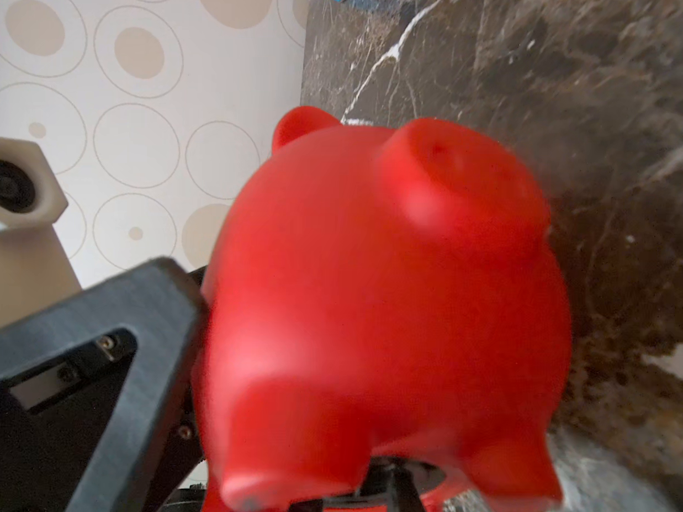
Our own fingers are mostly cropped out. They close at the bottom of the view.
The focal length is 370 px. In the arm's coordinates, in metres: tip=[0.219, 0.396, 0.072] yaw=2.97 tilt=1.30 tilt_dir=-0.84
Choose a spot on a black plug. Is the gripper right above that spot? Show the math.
Black plug: pixel (427, 476)
Where the gripper would land: (356, 492)
Error right in the image ≈ 0.011 m
Error up in the image ≈ 0.006 m
Image right, in the arm's axes = (cos(yaw), sin(yaw)) = (cos(2.97), sin(2.97)) = (-0.985, 0.171)
Image up, in the arm's axes = (-sin(yaw), cos(yaw)) = (-0.171, -0.985)
Move = error right × image right + error up × image up = 0.011 × (-0.985, 0.171) + 0.006 × (-0.171, -0.985) = (-0.012, -0.004) m
Target = tip + move = (0.219, 0.396) + (-0.012, -0.004) = (0.207, 0.392) m
Length of the move = √((-0.012)² + (-0.004)²) = 0.013 m
Lined up (within 0.02 m)? 0.013 < 0.02, so yes
